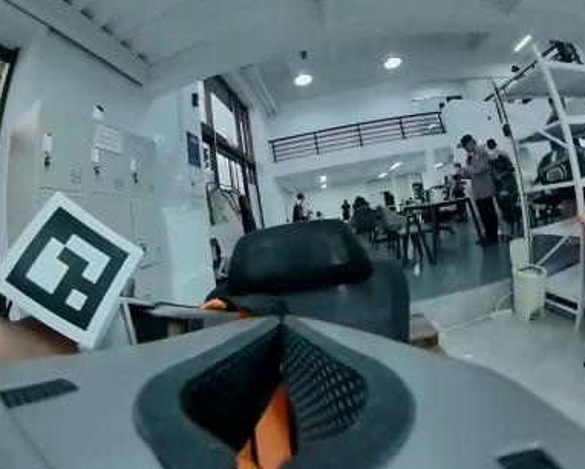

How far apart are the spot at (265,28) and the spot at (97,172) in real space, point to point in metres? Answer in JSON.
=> {"estimate_m": 1.83}
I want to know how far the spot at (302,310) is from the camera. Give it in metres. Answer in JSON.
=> {"estimate_m": 0.59}
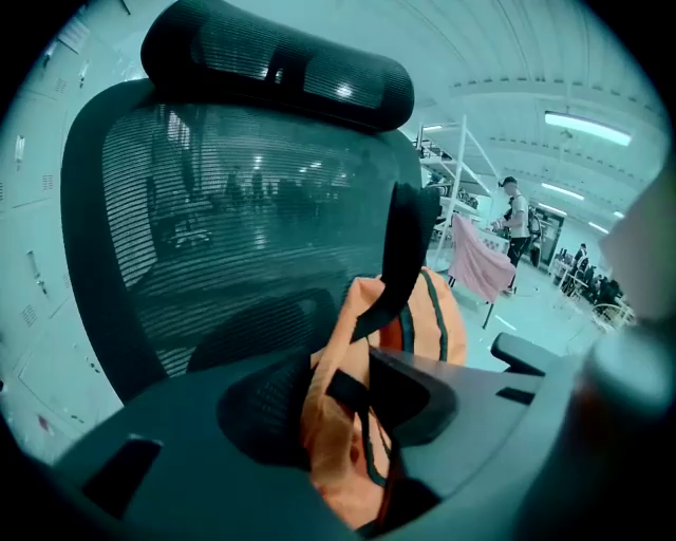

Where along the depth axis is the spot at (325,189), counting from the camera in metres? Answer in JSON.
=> {"estimate_m": 0.19}
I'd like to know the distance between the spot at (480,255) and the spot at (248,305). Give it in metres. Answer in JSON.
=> {"estimate_m": 1.60}
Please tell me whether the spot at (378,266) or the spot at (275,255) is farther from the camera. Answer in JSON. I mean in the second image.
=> {"estimate": "spot at (378,266)"}
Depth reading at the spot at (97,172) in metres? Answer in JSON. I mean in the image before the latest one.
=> {"estimate_m": 1.01}
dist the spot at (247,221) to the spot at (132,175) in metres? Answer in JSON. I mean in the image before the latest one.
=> {"estimate_m": 2.21}
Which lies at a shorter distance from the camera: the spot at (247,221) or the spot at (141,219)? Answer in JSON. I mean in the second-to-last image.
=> {"estimate": "spot at (141,219)"}
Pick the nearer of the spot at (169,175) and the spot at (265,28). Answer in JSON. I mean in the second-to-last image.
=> {"estimate": "spot at (265,28)"}
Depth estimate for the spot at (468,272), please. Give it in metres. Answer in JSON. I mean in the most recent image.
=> {"estimate_m": 1.19}
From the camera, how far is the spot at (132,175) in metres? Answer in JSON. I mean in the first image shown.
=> {"estimate_m": 1.27}
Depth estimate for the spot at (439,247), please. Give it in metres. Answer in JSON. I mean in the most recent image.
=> {"estimate_m": 1.63}
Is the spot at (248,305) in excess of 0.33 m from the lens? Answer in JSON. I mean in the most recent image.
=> {"estimate": false}
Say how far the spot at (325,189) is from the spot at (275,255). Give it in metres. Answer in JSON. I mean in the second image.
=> {"estimate_m": 0.10}
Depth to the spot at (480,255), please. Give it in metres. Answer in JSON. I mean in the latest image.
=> {"estimate_m": 1.07}
